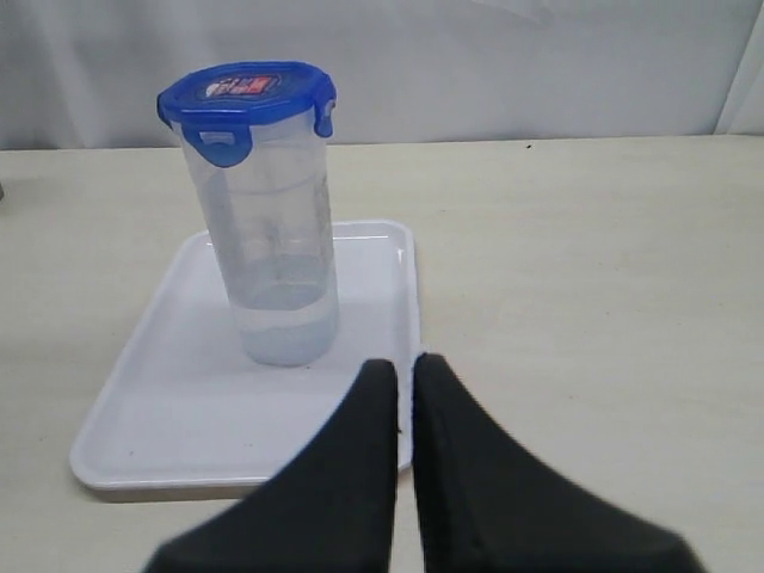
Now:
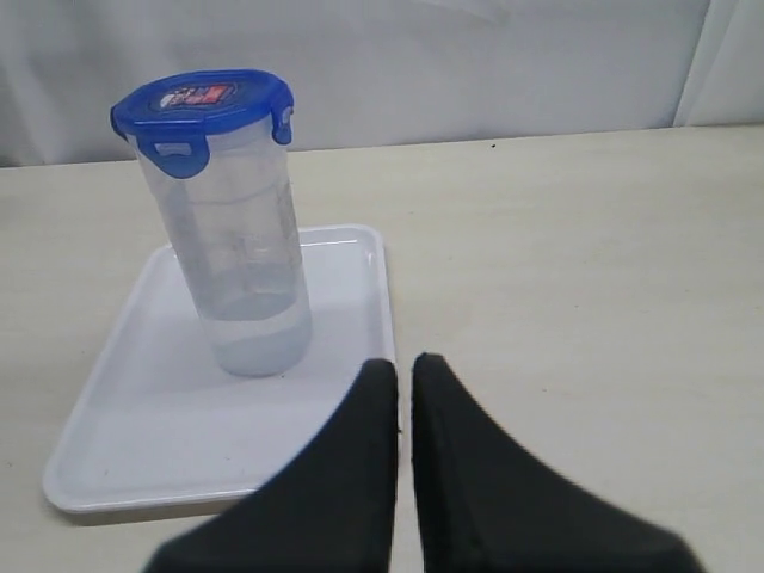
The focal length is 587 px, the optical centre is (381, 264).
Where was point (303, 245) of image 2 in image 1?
[336, 238]
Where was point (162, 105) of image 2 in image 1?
[208, 94]
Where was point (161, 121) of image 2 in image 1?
[207, 109]
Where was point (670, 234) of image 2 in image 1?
[707, 246]
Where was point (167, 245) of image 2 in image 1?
[202, 233]
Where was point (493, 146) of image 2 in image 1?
[529, 146]
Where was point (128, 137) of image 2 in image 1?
[173, 125]
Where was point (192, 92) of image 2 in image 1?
[237, 82]
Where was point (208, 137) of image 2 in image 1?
[251, 128]
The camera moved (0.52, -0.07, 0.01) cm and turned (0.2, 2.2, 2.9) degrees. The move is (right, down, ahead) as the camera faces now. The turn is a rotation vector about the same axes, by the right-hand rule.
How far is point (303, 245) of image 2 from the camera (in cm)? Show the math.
In image 1: (336, 238)
Lens distortion: small
With the camera's turn undone = (336, 238) rotated by (-0.2, -2.2, -2.9) degrees = (312, 243)
Shift in x = 312 - 303 = 9 px, too small to triangulate
Depth ≈ 51.4 cm
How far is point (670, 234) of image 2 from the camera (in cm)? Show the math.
In image 1: (707, 246)
Lens distortion: small
With the camera's turn undone = (707, 246) rotated by (-0.2, -2.2, -2.9) degrees = (677, 233)
Shift in x = 677 - 670 = 7 px, too small to triangulate
Depth ≈ 49.2 cm
